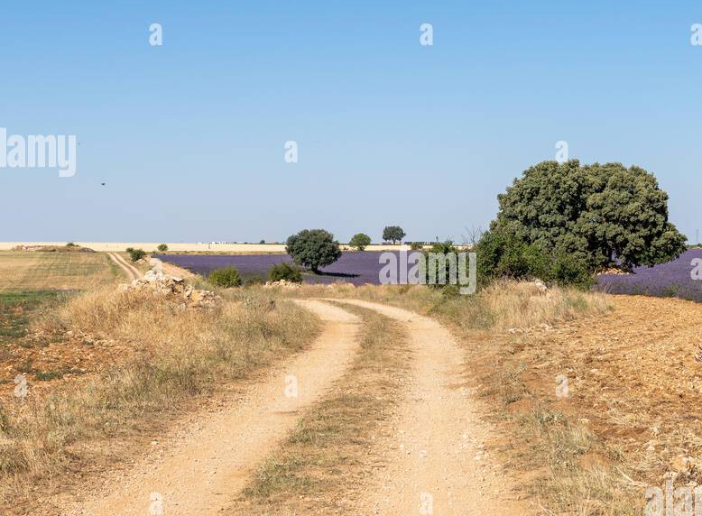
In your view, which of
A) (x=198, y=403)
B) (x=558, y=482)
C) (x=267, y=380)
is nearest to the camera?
(x=558, y=482)

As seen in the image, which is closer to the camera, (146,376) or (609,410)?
(609,410)

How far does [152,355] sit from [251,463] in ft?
30.1

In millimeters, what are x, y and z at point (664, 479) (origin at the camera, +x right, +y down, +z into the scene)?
(3351, 2367, 7492)

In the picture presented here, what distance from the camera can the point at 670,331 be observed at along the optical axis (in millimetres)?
18414

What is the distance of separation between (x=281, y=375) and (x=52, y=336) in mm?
11564

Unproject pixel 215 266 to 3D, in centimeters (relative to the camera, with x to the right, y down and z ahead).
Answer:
(-1411, 102, 7992)

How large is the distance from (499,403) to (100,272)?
236 feet

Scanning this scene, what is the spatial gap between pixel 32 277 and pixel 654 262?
55.3 m

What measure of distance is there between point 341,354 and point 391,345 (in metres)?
2.07

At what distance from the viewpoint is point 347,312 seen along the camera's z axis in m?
32.2

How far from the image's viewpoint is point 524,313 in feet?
78.2

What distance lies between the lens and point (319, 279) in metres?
66.0

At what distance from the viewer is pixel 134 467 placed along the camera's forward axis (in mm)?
9230

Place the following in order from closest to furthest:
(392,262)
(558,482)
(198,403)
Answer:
1. (558,482)
2. (198,403)
3. (392,262)

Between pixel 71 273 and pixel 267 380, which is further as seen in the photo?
pixel 71 273

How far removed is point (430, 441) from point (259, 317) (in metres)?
13.8

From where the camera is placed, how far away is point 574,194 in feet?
141

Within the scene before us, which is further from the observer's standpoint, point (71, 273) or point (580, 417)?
point (71, 273)

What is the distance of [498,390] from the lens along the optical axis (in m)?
13.5

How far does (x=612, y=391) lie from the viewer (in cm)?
1250

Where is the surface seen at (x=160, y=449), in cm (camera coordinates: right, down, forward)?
(-254, 258, 1009)

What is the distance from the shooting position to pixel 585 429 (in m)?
9.87
